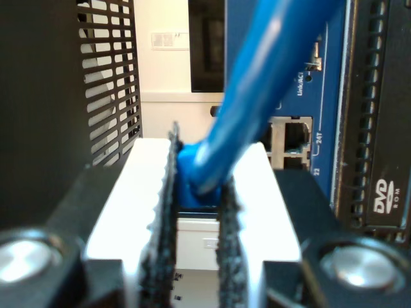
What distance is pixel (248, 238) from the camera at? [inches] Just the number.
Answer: 2.7
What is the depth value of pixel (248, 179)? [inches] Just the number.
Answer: 3.5
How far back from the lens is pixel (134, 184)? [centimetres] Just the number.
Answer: 8.6
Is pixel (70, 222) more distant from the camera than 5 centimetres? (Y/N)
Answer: Y.
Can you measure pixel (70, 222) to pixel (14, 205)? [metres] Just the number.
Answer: 0.254
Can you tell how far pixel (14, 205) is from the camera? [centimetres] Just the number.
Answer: 29.4
